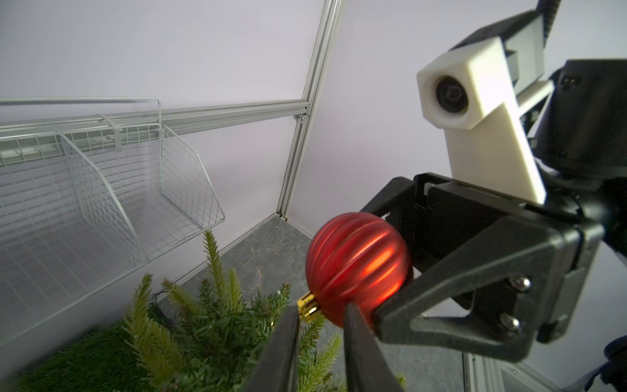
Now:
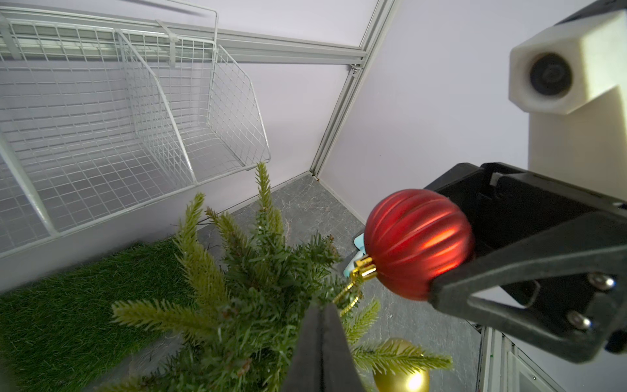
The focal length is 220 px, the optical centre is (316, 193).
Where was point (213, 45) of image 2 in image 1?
[158, 126]
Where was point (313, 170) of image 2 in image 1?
[279, 211]
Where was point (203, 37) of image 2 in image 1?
[147, 121]
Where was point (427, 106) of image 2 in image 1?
[368, 140]
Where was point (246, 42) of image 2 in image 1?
[191, 117]
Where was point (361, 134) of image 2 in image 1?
[318, 171]
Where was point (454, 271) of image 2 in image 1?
moved
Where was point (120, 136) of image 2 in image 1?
[66, 223]
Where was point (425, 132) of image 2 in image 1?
[371, 162]
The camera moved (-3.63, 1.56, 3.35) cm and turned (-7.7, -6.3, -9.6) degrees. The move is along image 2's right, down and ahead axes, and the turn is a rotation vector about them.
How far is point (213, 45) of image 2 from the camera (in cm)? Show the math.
In image 1: (158, 126)
Lens distortion: small, but non-square pixels can throw off triangulation
Depth ~ 29.2 cm
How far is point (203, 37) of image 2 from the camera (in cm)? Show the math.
In image 1: (147, 121)
Lens distortion: small, but non-square pixels can throw off triangulation
Depth ~ 28.4 cm
